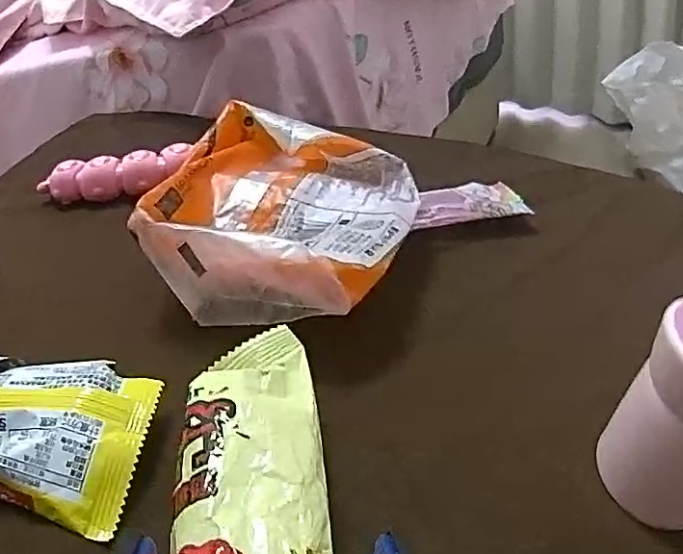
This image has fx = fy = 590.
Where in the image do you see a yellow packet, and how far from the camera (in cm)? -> (13, 440), 17.9 centimeters
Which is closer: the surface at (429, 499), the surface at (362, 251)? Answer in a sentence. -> Looking at the surface at (429, 499) and the surface at (362, 251), what sits nearer the lens is the surface at (429, 499).
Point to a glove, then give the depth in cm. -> I can't spot any glove.
